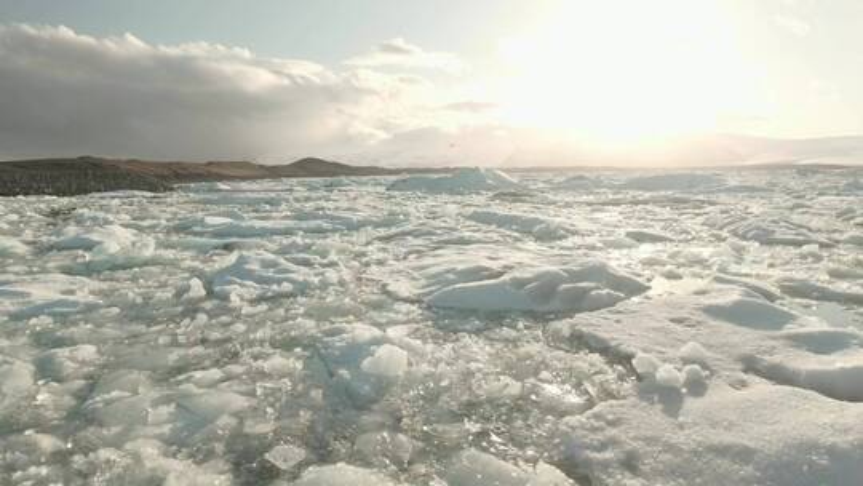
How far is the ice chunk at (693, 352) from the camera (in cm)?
344.7
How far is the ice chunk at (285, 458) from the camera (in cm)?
239.3
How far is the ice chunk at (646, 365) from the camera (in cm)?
326.9
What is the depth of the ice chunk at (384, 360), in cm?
329.9
